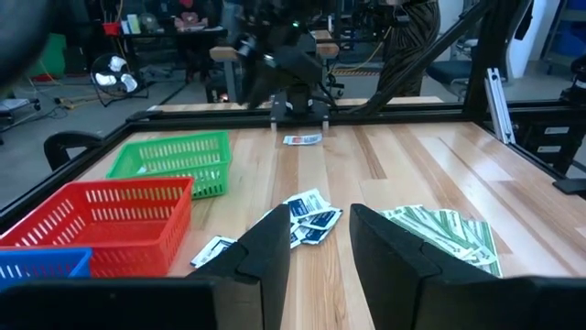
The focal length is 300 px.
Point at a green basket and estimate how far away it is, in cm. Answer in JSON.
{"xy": [189, 155], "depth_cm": 47.5}
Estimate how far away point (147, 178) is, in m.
0.353
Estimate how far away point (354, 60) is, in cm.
354.8
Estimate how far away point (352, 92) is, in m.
3.227
